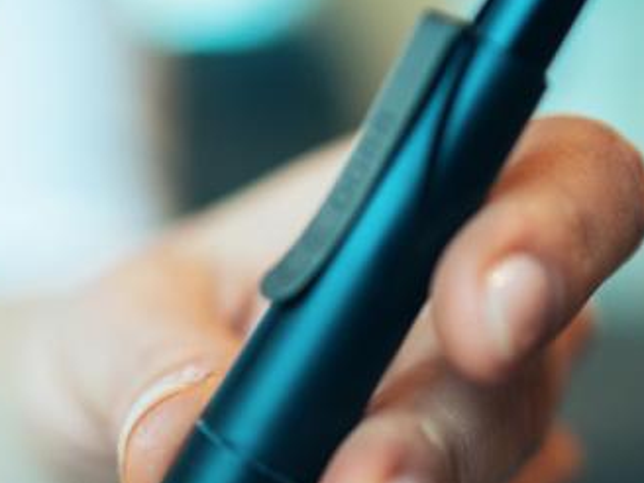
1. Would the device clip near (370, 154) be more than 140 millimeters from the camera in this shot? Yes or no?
Yes
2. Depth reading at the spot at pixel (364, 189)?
About 235 millimeters
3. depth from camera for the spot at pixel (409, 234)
About 235 millimeters
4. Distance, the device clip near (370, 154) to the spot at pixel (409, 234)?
About 10 millimeters
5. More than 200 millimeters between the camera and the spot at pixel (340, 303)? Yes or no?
Yes
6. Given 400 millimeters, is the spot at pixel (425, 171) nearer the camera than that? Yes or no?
Yes
